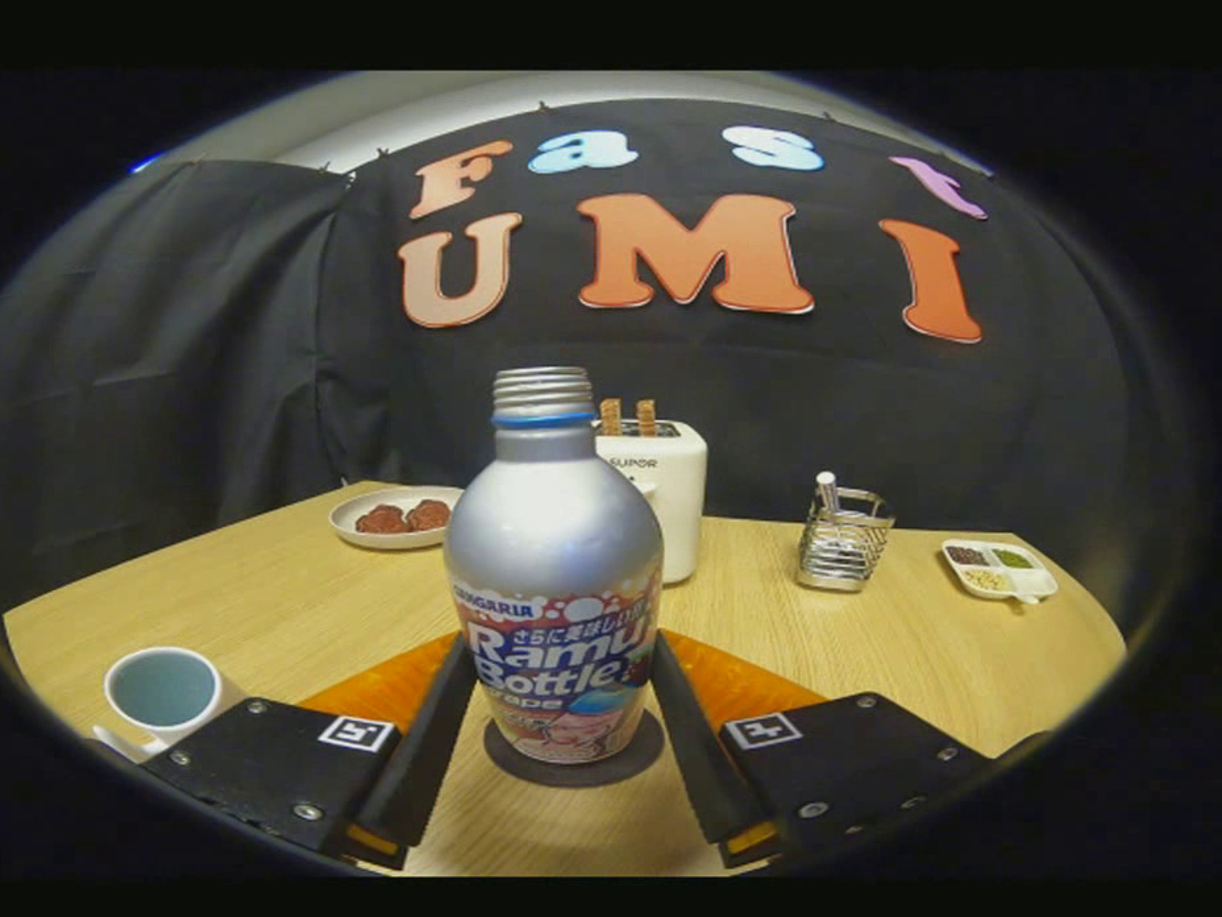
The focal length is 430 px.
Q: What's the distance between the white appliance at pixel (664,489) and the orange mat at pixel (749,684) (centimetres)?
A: The distance is about 27.5 cm.
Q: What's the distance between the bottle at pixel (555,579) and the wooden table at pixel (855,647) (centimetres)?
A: The distance is about 31.6 cm.
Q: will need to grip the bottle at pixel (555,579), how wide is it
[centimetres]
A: I'd estimate 5.9 cm.
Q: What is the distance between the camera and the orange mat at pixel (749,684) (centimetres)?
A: 10.2 cm or so.
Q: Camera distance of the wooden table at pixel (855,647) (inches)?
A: Roughly 10.3 in from the viewpoint.
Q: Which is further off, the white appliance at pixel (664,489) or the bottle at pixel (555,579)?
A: The white appliance is the more distant one.
